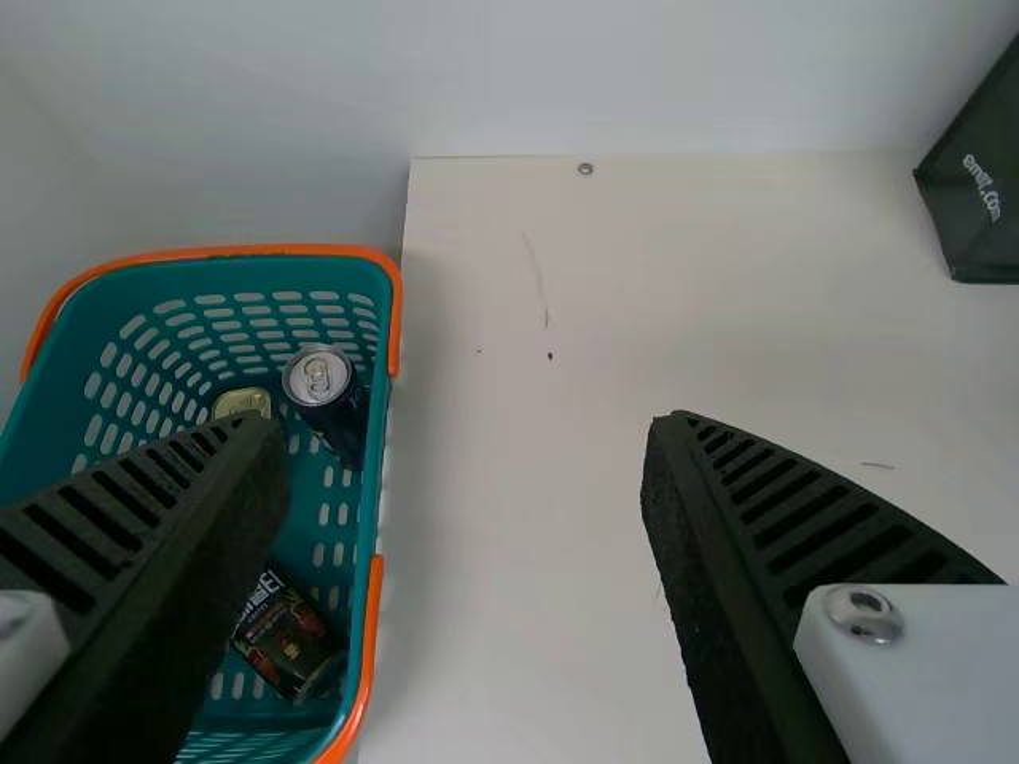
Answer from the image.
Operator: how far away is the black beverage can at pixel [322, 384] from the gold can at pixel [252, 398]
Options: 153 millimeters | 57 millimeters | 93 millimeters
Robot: 153 millimeters
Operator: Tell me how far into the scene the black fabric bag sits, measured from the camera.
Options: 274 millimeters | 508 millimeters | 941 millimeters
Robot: 508 millimeters
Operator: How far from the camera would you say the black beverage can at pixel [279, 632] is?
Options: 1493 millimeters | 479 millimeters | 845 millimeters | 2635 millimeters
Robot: 479 millimeters
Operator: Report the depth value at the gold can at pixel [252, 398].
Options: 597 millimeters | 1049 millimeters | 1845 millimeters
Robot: 597 millimeters
